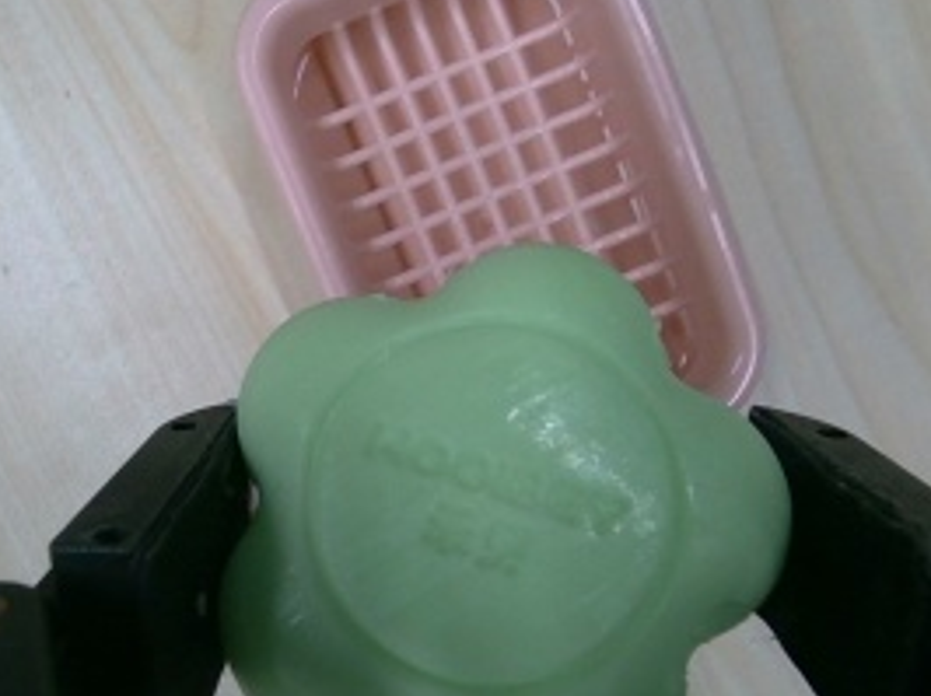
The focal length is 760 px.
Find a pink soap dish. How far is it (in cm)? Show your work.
Pixel: (502, 169)
Opposite edges: (281, 190), (715, 190)
Apparent span = 715 - 281 = 434 px
Actual span ≈ 9.2 cm
Distance from the camera = focal length * actual span / apparent span = 760 * 9.2 / 434 = 16.1 cm
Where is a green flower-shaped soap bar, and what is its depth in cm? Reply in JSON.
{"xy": [502, 522], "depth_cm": 6.4}
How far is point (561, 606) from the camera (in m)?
0.063
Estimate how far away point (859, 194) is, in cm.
19.2
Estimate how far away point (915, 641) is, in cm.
6.4
